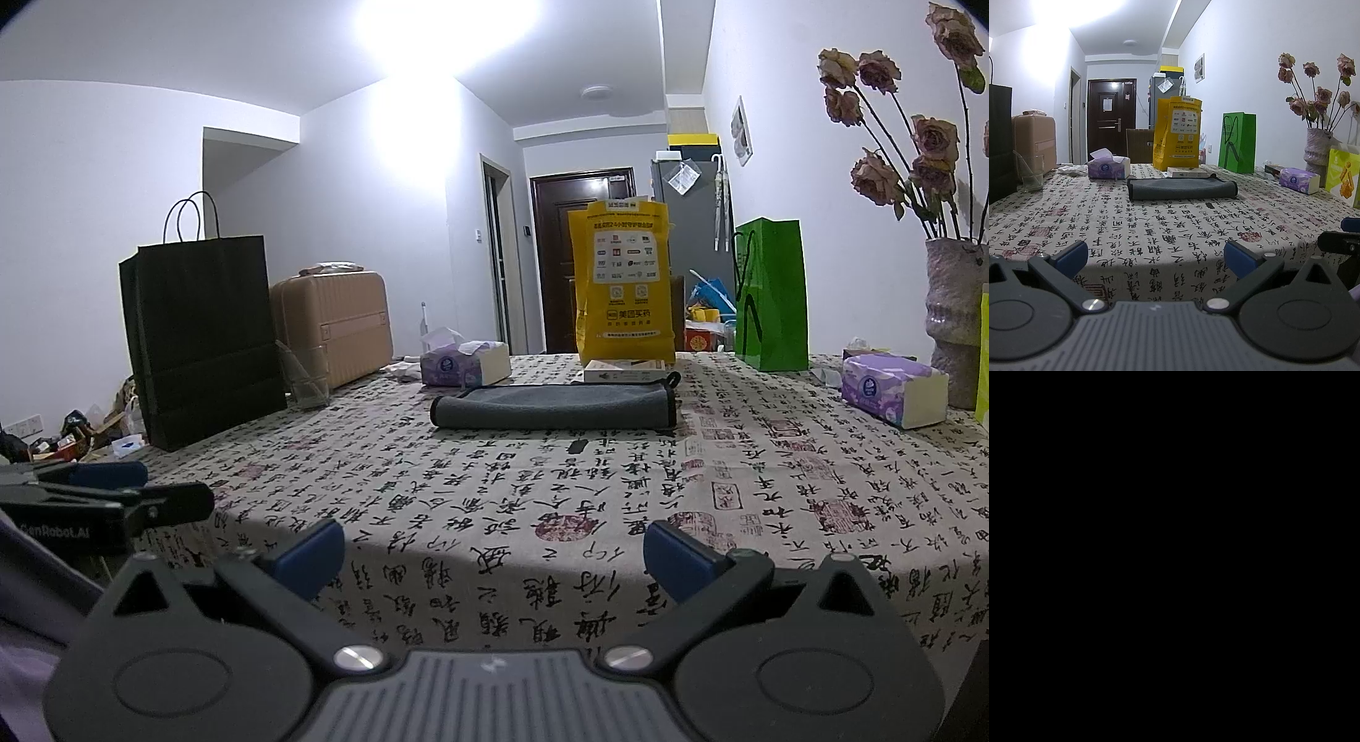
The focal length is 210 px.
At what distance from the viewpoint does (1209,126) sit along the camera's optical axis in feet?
7.689

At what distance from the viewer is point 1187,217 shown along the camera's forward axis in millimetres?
432

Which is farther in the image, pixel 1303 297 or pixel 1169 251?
pixel 1169 251

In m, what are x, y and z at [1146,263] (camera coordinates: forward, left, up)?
(0.272, 0.036, -0.105)

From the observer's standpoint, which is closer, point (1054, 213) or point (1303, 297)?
point (1303, 297)

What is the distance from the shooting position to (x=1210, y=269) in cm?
28.8

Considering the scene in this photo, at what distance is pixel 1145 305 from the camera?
2.32 inches

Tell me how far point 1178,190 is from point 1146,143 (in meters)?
1.077

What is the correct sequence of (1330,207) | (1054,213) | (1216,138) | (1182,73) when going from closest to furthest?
(1054,213)
(1330,207)
(1216,138)
(1182,73)

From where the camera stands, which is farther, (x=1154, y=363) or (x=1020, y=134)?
(x=1020, y=134)

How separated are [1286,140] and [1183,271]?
111.7cm

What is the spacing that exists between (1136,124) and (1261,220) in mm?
4702

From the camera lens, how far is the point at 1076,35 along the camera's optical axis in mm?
2876

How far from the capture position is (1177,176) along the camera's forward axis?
75.7 cm

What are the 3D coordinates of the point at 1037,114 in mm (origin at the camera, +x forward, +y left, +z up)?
(595, 465, 249)

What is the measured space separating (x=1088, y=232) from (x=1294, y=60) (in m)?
0.949

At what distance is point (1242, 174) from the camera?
2.966 ft

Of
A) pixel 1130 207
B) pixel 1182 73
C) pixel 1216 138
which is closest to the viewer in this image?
pixel 1130 207

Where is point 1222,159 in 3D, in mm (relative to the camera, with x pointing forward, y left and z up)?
(1015, -234, 127)

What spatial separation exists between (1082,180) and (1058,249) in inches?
17.08

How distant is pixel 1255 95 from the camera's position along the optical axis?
138.1cm

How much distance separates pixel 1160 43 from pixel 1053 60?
2208mm

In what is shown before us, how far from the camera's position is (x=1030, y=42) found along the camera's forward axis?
6.814 feet
